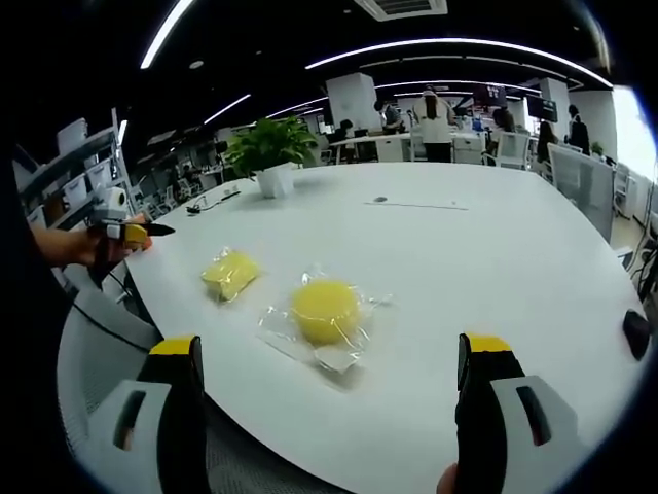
Prompt: distance camera the squarish block seen at x=230, y=272
Give it in millimetres.
Response: The depth is 342 mm.

Prompt: Which is further off, the table seen at x=494, y=257 or the potted green plant seen at x=268, y=153?
Response: The potted green plant is deeper.

Prompt: Which would the camera see as farther away: the round block seen at x=325, y=311 or the surface at x=382, y=408?
Response: The round block seen at x=325, y=311 is further.

Prompt: How far apart are the round block seen at x=325, y=311 and the potted green plant seen at x=268, y=153 in real space, point to point? Give it in millimetres.
Response: 687 mm or so.

Prompt: please estimate depth for the surface at x=422, y=209
Give it in millimetres.
Response: Close to 506 mm.

Prompt: Estimate the distance that separates the table seen at x=494, y=257 and the surface at x=422, y=209. Give it in millimetres.
Response: Roughly 247 mm in a straight line.

Prompt: The surface at x=446, y=170 is how far from the camera? Give it in millimetres.
Response: Roughly 810 mm from the viewpoint.

